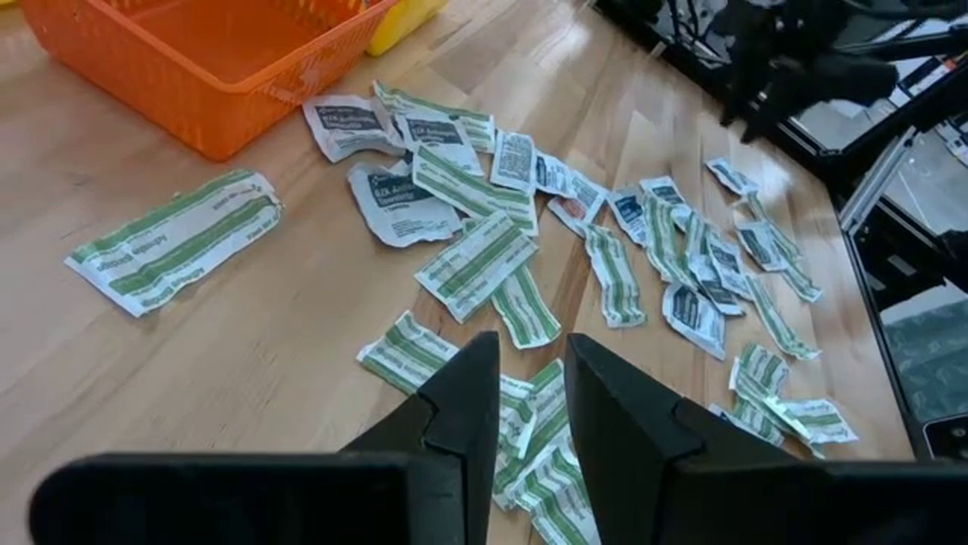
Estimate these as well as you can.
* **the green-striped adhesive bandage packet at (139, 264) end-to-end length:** 3.2 inches
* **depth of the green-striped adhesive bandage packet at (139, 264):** 7.6 inches
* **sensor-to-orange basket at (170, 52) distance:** 7.2 inches
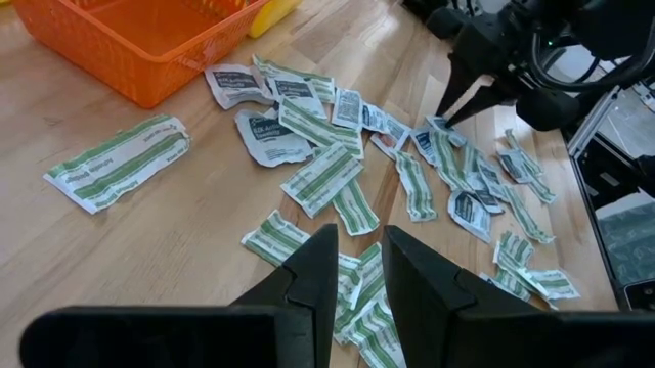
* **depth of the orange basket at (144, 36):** 10.6 inches
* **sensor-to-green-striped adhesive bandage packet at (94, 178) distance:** 7.6 inches
